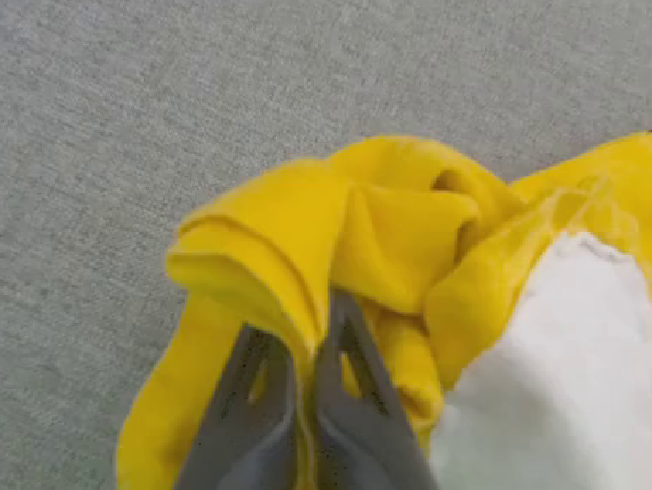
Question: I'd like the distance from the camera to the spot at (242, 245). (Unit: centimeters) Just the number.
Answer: 9.3

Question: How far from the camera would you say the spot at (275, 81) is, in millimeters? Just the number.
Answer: 178

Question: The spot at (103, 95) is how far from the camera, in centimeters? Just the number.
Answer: 16.5

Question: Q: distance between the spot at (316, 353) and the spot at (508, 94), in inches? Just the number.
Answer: 5.1

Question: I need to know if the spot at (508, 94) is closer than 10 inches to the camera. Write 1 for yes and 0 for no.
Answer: 1

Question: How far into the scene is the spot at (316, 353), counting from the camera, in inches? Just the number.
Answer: 3.6

